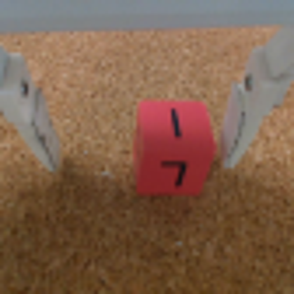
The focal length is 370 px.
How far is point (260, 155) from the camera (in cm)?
21.8
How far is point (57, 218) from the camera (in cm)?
17.6
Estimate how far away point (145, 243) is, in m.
0.173
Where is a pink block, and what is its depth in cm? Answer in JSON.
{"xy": [176, 148], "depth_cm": 16.8}
